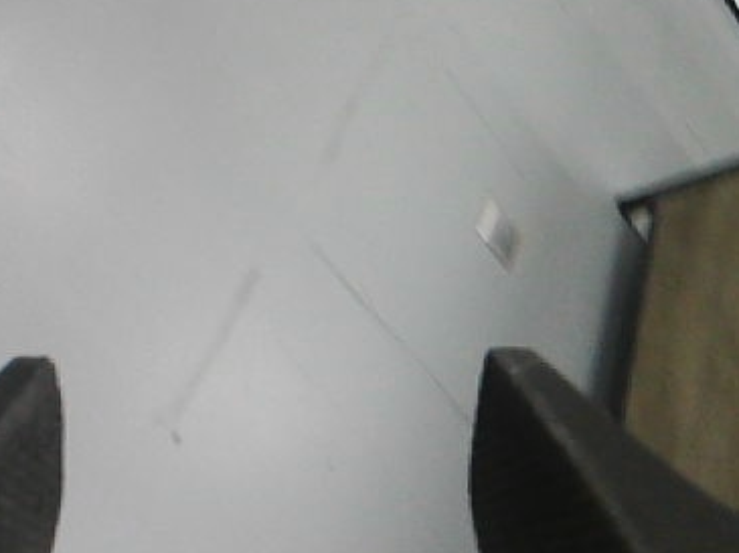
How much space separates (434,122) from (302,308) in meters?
0.650

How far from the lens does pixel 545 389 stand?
4.42 inches

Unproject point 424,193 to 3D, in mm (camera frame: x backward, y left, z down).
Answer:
(-2075, -113, -172)

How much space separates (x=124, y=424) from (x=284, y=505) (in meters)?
0.312

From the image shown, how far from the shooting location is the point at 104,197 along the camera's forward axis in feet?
4.792

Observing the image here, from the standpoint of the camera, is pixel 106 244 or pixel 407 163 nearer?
pixel 106 244

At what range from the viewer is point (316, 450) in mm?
1661

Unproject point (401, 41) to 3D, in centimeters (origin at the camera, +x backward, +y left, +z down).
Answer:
(-216.9, -7.3, -51.5)

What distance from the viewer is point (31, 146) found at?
54.56 inches

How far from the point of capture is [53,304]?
1.355 meters

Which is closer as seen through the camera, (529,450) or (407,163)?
(529,450)

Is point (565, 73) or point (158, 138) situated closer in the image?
point (158, 138)

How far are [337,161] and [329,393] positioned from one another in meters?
0.451

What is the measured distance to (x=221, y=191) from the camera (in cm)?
164.8

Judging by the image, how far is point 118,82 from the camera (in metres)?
1.535

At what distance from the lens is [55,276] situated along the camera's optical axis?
1.368m

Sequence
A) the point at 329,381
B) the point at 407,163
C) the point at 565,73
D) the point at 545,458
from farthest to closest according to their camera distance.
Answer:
1. the point at 565,73
2. the point at 407,163
3. the point at 329,381
4. the point at 545,458

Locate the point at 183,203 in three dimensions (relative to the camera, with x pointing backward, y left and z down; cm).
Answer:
(-157.3, 29.7, -11.5)

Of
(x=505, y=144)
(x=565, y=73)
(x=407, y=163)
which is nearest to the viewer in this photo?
(x=407, y=163)

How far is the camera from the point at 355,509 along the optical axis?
1.693 meters

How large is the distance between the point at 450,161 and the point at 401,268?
0.343 m

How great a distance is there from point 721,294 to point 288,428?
42.52 inches

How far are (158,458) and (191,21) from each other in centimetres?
75.0
